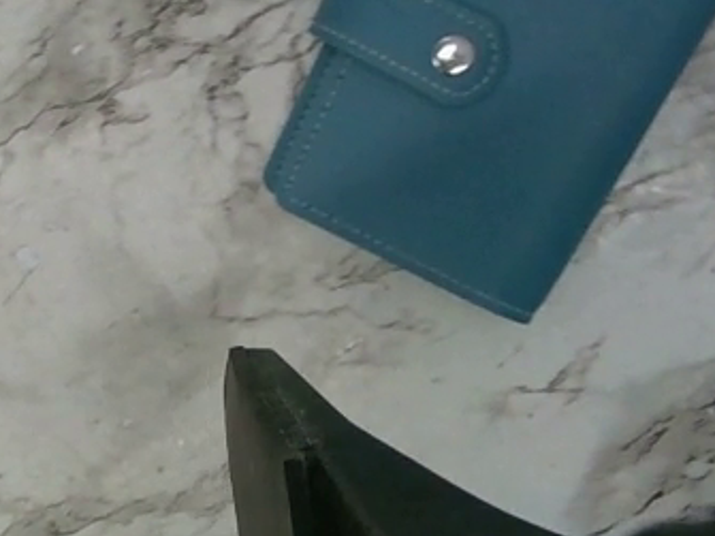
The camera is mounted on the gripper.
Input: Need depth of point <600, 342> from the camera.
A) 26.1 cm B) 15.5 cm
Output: A) 26.1 cm
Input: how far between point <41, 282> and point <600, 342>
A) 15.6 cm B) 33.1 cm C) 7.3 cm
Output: A) 15.6 cm
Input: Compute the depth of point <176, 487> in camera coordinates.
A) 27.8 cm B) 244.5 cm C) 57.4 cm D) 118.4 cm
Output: A) 27.8 cm
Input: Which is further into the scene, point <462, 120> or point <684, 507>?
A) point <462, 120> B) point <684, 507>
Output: B) point <684, 507>
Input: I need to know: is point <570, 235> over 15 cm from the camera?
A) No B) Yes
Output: B) Yes
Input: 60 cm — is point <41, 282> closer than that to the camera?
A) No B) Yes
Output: B) Yes
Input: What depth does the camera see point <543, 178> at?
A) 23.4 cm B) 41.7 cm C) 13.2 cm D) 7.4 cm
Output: A) 23.4 cm
